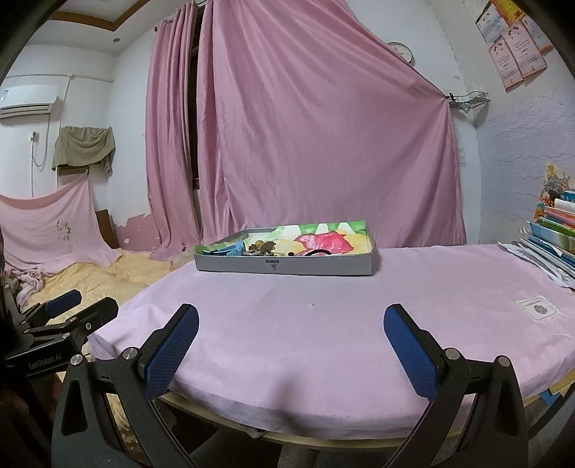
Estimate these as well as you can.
The spot at pixel (136, 259) sits 1662 mm from the camera.
The range from the camera to the spot at pixel (368, 127) is 1026 mm.
The distance between the lens and the spot at pixel (348, 97) is 1005 mm.
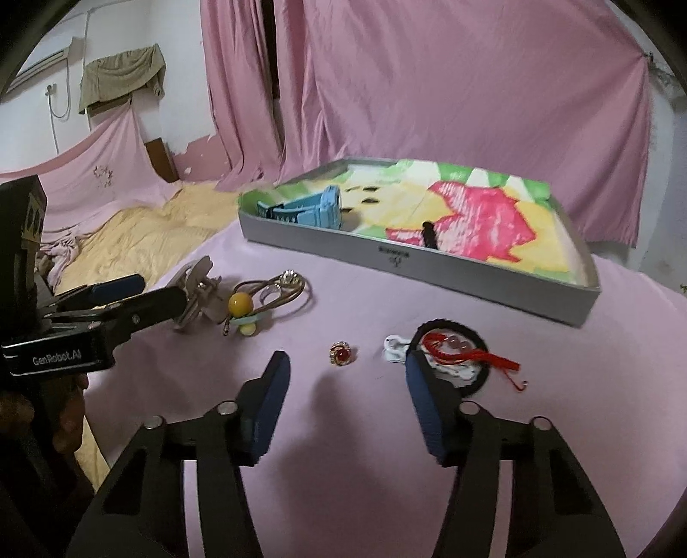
The spot at pixel (304, 407) sits 132 mm from the camera.
The range from the camera to the spot at pixel (370, 378) is 143 mm.
The distance between the lens and the spot at pixel (166, 338) is 174 mm.
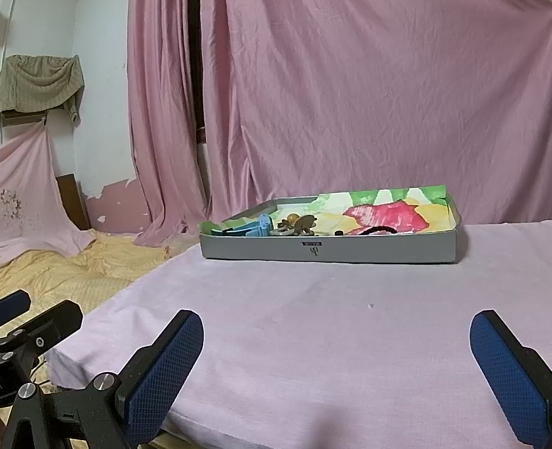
The spot at pixel (253, 349) sits 230 mm from the camera.
The range from the camera to the spot at pixel (75, 204) is 2265 mm.
The distance between the lens and the spot at pixel (218, 245) is 434 mm.
